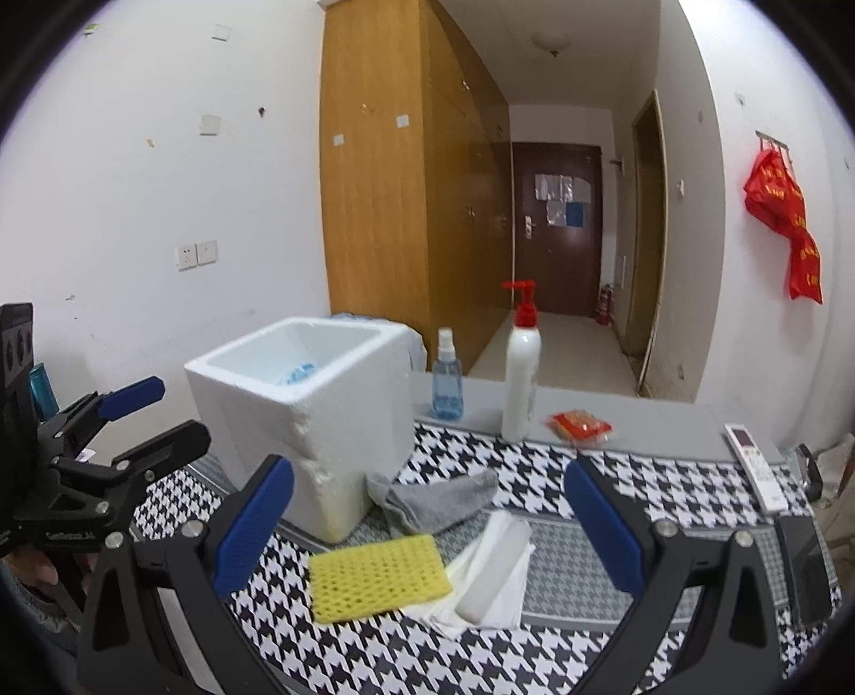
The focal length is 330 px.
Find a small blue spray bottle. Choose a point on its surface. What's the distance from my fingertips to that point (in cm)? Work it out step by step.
Where the fingertips would meet: pixel (430, 454), depth ≈ 12.9 cm
Small blue spray bottle: pixel (447, 380), depth ≈ 44.4 cm
Ahead = object depth - fingertip depth = 44.4 - 12.9 = 31.5 cm
Right of the fingertips ≈ 2.5 cm
Down from the fingertips ≈ -1.4 cm
Total distance = √(ahead² + right² + down²) = √(31.5² + 2.5² + (-1.4)²) = 31.6 cm
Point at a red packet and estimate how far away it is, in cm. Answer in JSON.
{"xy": [580, 425], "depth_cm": 38.8}
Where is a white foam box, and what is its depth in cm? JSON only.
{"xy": [300, 407], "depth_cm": 20.6}
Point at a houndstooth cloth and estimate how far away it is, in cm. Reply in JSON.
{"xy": [668, 481], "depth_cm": 29.6}
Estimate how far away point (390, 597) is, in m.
0.21
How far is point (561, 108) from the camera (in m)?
2.66
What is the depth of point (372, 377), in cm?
28.4
